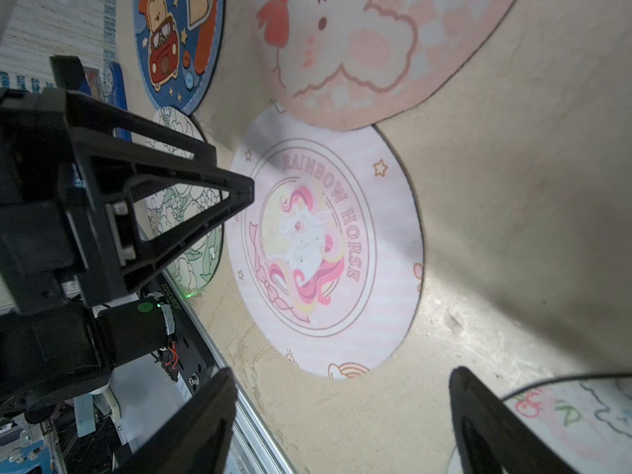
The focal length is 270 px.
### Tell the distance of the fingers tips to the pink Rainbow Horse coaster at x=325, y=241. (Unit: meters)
0.094

